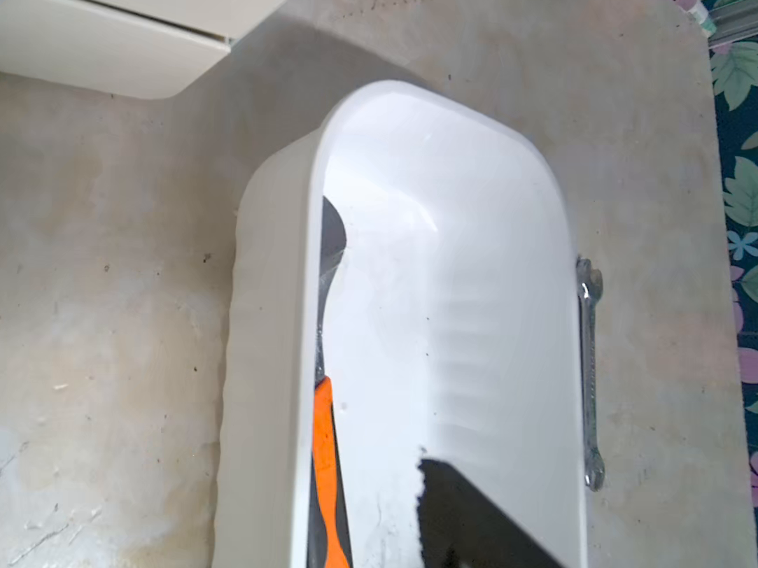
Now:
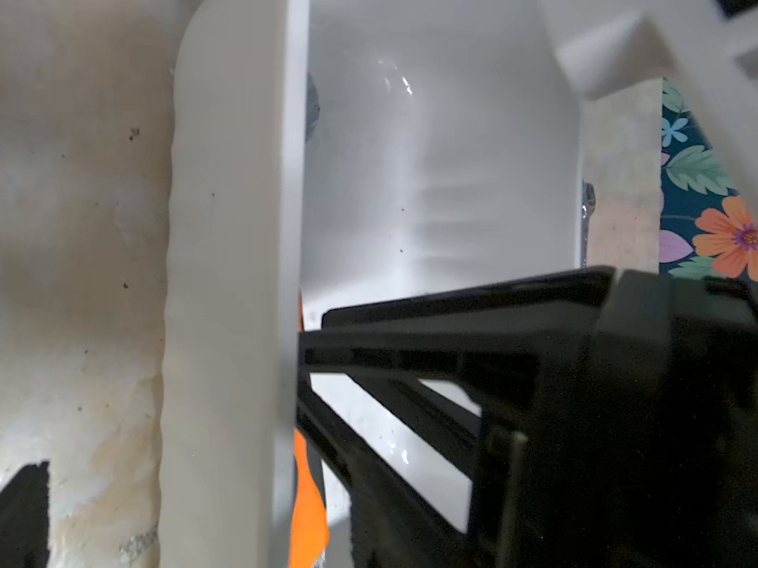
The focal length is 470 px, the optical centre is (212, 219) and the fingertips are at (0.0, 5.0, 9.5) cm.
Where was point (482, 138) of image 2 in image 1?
[489, 265]
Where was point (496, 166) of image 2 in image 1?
[501, 289]
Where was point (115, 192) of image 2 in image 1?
[192, 299]
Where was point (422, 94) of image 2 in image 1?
[443, 228]
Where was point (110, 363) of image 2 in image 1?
[182, 427]
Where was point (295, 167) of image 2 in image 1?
[314, 300]
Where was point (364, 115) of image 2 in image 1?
[391, 242]
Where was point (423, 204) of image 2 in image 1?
[445, 314]
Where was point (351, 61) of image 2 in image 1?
[380, 202]
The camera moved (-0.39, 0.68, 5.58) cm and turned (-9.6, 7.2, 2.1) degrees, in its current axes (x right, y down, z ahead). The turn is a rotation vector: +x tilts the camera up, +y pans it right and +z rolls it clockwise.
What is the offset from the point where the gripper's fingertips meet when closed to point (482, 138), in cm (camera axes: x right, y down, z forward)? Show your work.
Match in image 1: (489, 265)
Lens distortion: small
Without the rotation = (489, 265) rotated by (9.6, -7.2, -2.1) degrees = (414, 177)
Disparity in x = 414 - 482 = -68 px
Pixels from centre = 414 - 212 = 202 px
Depth = (focal length * move right - pixels from centre * move ahead) / disparity = (470 * (-0.39) - 202 * 5.58) / (-68) = (-183.3 - 1127.16) / (-68) = -1310.46 / (-68) = 19.3 cm
Right of the camera: about 11.1 cm
Down from the camera: about -3.1 cm
Offset = (right, down, depth) - fingertips = (11.1, -3.1, 19.3) - (0.0, 5.0, 9.5) = (11.1, -8.1, 9.8) cm
Is that point where the fingertips would close? no
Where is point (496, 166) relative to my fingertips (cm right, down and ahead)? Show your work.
Match in image 1: (501, 289)
Lens distortion: small
Without the rotation = (501, 289) rotated by (9.6, -7.2, -2.1) degrees = (424, 199)
Disparity in x = 424 - 496 = -72 px
Pixels from centre = 424 - 212 = 212 px
Depth = (focal length * move right - pixels from centre * move ahead) / disparity = (470 * (-0.39) - 212 * 5.58) / (-72) = (-183.3 - 1182.96) / (-72) = -1366.26 / (-72) = 19.0 cm
Right of the camera: about 11.6 cm
Down from the camera: about -2.0 cm
Offset = (right, down, depth) - fingertips = (11.6, -2.0, 19.0) - (0.0, 5.0, 9.5) = (11.6, -7.0, 9.5) cm
Is that point where the fingertips would close? no
